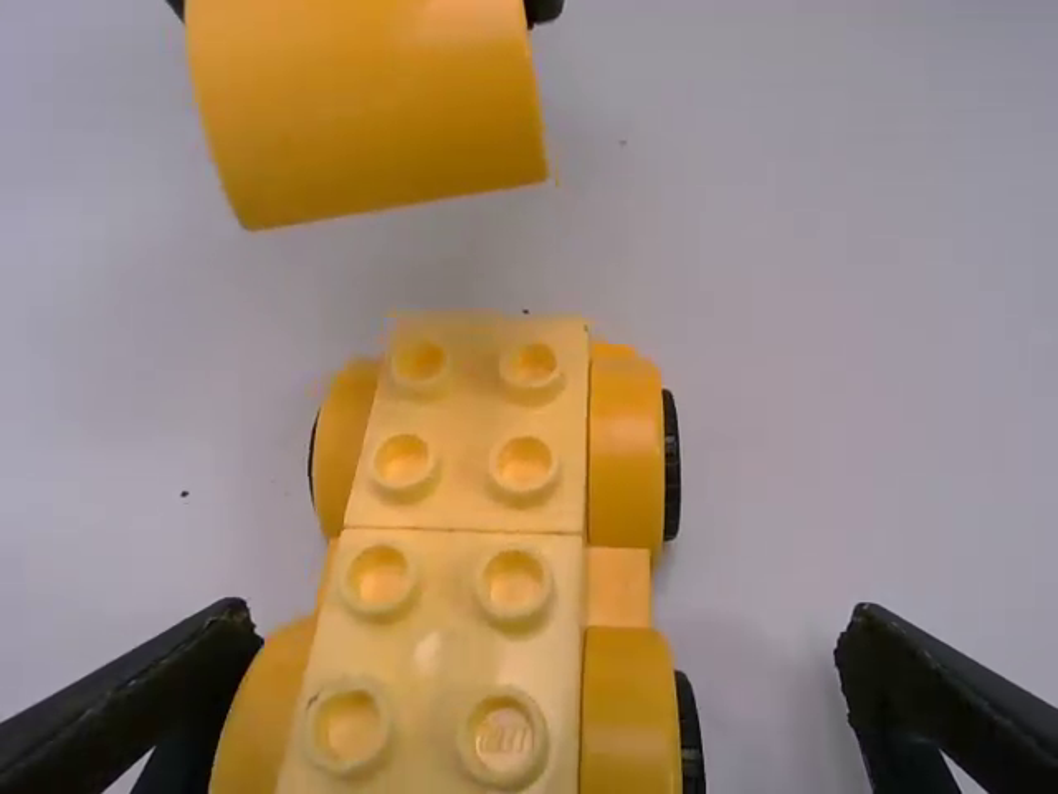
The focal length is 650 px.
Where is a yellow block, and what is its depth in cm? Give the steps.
Position in the image: (343, 106)
Opposite edges: (201, 118), (531, 66)
Apparent span = √((531 − 201)² + (118 − 66)²) = 334 px
True span ≈ 3.3 cm
Distance from the camera = focal length × true span / apparent span = 650 × 3.3 / 334 = 6.4 cm
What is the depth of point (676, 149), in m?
0.19
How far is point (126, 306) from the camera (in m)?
0.17
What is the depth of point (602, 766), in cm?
7.1
